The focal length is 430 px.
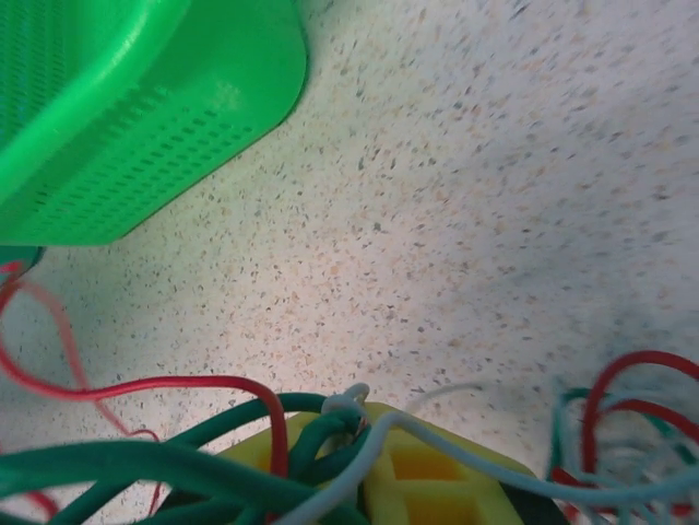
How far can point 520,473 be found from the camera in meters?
0.06

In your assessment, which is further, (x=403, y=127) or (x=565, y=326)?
(x=403, y=127)

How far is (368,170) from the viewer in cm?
19.0

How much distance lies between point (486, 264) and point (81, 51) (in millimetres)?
378

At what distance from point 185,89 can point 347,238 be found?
88mm

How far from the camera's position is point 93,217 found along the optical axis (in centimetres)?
23.0

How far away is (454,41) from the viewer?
7.06 inches

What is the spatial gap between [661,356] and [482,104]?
0.352 feet

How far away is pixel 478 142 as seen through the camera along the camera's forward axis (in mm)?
165

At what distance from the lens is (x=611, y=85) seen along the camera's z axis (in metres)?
0.14

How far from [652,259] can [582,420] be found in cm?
5.4

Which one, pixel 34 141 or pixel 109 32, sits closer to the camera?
pixel 34 141

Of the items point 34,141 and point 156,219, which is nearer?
point 34,141

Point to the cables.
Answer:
(165,461)

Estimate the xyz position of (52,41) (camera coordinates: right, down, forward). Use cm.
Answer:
(-24.1, -18.2, 34.2)

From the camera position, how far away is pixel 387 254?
6.98 inches

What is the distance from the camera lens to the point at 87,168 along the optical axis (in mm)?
190

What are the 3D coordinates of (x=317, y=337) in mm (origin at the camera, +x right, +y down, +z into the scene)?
(-15, 31, 188)
